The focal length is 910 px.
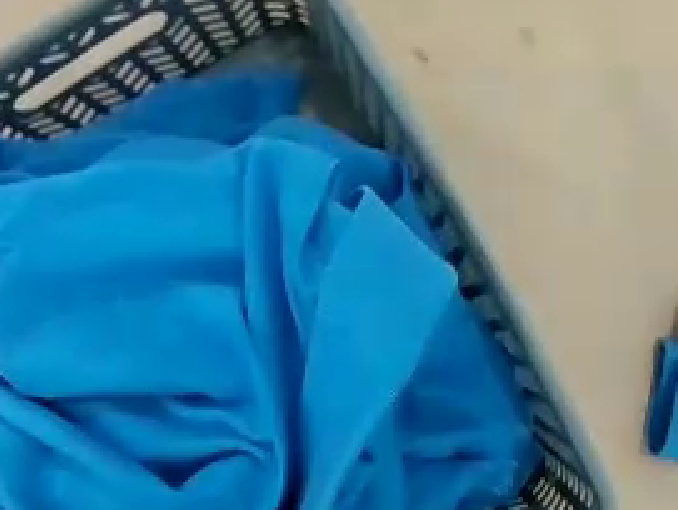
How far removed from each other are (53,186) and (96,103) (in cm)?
14.8

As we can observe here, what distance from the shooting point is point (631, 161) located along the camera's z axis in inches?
18.37

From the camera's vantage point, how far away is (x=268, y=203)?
31.5cm

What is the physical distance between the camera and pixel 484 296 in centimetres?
38.3

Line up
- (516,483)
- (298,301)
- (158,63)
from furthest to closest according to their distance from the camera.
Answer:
(158,63)
(516,483)
(298,301)

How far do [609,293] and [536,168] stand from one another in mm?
76

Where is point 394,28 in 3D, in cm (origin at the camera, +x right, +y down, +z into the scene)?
(3.0, -12.3, 48.2)

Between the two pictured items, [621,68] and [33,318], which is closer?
[33,318]

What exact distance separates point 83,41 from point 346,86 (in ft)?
0.467

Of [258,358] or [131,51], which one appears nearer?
[258,358]

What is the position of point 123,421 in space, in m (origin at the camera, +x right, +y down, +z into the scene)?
(-0.077, 0.059, 0.317)

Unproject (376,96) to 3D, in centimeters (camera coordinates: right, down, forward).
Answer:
(1.6, -6.7, 38.1)

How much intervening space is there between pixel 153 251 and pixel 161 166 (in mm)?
32

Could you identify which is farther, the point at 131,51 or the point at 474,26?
the point at 474,26

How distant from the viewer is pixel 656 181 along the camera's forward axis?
0.465 meters

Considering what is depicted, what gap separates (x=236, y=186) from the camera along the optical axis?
323mm

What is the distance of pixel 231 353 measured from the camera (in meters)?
0.307

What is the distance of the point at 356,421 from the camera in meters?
0.285

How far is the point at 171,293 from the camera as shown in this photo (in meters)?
0.317

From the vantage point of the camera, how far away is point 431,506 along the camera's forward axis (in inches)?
14.57

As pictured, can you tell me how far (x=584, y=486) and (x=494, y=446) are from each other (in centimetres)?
4.2

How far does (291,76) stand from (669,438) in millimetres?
269

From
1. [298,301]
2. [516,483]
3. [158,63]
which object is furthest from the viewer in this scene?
[158,63]
